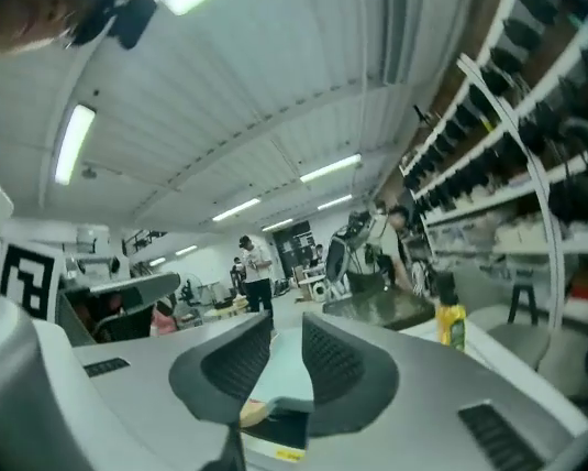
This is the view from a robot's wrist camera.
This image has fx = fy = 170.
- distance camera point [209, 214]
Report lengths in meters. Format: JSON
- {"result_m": 4.41}
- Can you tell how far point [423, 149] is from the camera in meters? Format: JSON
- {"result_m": 1.75}
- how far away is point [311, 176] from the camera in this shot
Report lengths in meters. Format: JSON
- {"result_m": 3.20}
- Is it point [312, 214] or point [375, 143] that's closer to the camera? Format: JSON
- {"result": "point [375, 143]"}
